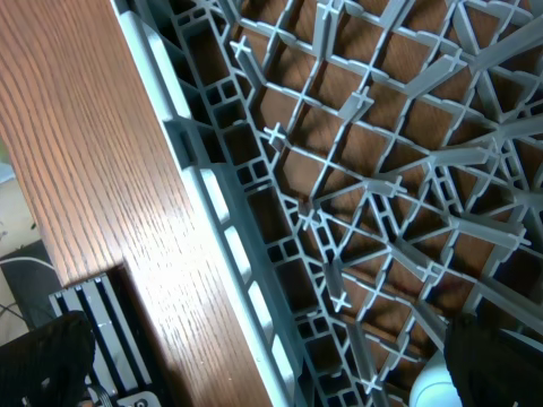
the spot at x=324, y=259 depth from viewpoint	29.7 cm
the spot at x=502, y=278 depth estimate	29.3 cm
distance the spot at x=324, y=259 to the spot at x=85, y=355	22.3 cm
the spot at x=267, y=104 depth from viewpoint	29.8 cm
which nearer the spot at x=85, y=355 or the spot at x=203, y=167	the spot at x=85, y=355
